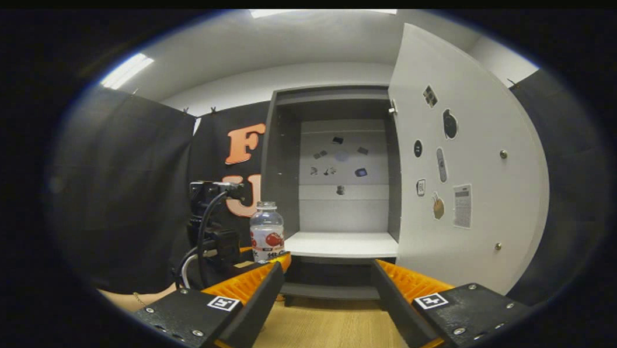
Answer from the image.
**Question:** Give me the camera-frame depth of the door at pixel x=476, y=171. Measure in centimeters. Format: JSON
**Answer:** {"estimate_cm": 13.0}

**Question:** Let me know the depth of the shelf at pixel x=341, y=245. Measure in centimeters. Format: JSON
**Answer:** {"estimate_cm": 55.1}

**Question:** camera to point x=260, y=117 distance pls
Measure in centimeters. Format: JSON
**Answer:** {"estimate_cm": 121.2}

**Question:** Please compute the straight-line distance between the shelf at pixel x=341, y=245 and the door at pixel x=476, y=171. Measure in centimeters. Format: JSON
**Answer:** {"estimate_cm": 50.6}

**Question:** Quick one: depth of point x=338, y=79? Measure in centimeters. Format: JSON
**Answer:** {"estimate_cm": 156.1}

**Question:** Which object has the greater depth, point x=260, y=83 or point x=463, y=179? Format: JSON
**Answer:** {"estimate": "point x=260, y=83"}

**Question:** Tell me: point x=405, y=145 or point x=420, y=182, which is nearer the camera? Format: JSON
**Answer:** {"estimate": "point x=420, y=182"}

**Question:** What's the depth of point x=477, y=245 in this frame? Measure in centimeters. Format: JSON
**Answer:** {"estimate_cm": 10.9}

